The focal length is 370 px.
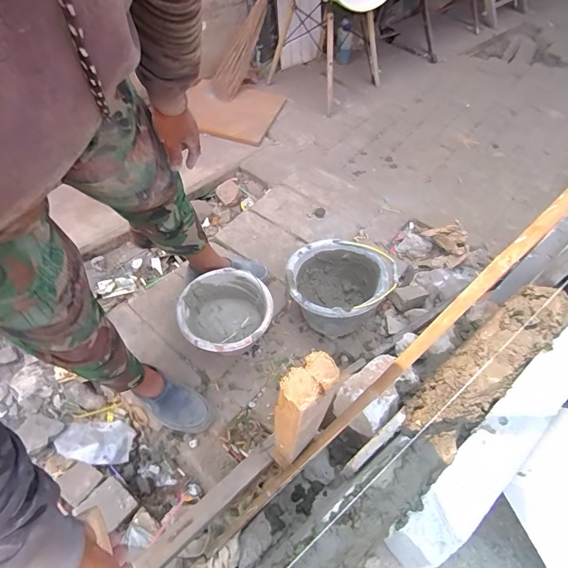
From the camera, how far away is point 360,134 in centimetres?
179.7

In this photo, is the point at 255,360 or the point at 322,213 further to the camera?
the point at 322,213

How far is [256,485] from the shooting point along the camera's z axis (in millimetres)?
803

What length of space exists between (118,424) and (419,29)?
8.709 ft

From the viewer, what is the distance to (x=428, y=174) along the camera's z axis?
64.57 inches

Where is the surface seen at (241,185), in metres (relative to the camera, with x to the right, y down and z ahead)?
(-0.182, -0.424, 1.609)

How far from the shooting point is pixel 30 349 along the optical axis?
0.638m

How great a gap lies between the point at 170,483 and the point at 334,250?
0.804 m

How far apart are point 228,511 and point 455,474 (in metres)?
0.484

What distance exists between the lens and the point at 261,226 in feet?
4.734

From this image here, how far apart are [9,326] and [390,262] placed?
35.88 inches

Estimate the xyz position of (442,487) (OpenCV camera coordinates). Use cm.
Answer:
(24.1, 31.0, 56.6)

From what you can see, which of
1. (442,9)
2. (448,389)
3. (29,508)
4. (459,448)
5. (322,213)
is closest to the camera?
(29,508)

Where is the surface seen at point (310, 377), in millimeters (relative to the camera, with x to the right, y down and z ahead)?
(26, 90, 360)

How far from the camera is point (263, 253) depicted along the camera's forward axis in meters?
1.348

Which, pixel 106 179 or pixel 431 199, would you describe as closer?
pixel 106 179

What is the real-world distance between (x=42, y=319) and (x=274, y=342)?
711 millimetres

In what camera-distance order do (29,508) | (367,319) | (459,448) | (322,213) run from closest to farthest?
(29,508)
(459,448)
(367,319)
(322,213)

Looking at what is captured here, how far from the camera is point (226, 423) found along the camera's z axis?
40.77 inches

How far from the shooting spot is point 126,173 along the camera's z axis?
636mm

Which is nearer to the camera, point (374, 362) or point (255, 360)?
point (374, 362)

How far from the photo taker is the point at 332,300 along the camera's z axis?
4.094 feet

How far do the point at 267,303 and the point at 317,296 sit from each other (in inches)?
8.20
